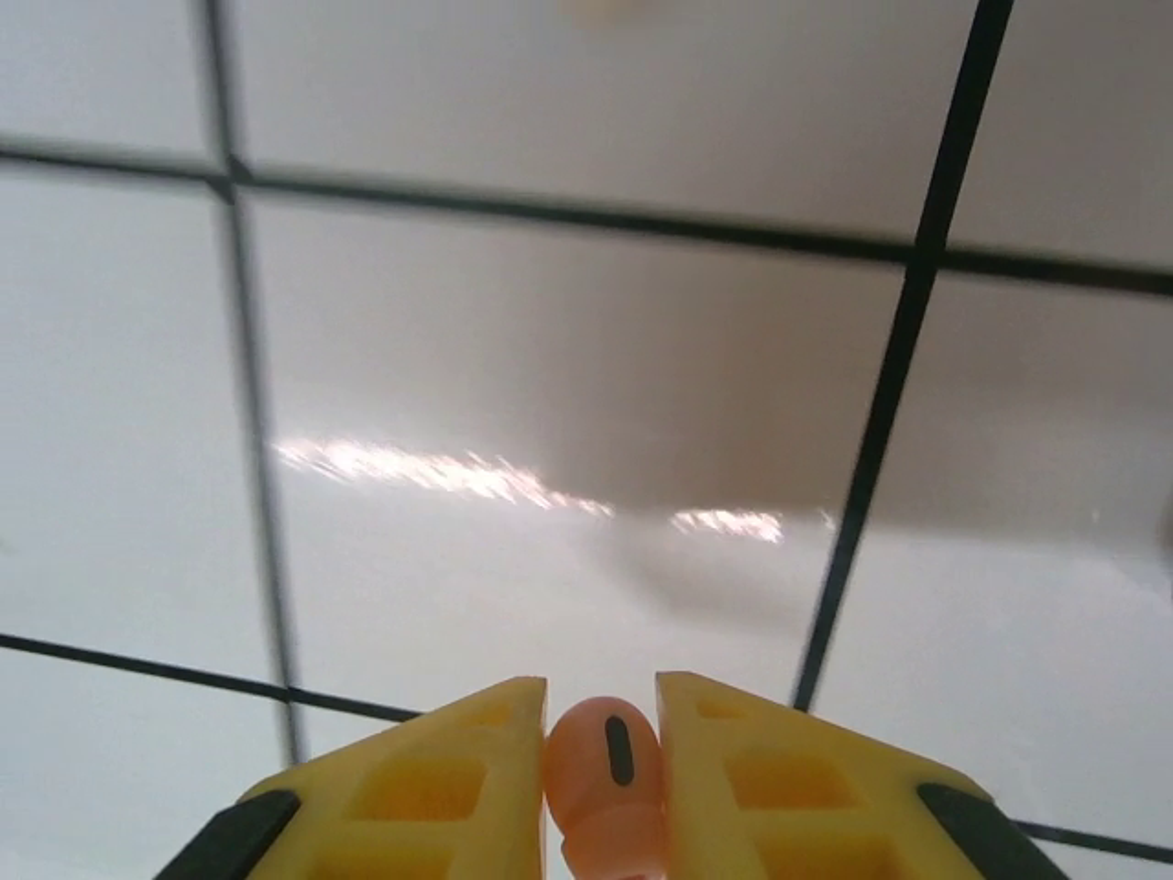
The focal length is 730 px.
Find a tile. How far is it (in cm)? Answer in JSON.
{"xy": [796, 110], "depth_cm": 9.2}
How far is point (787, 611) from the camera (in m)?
0.123
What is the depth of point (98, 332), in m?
0.120
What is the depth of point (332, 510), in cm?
12.8
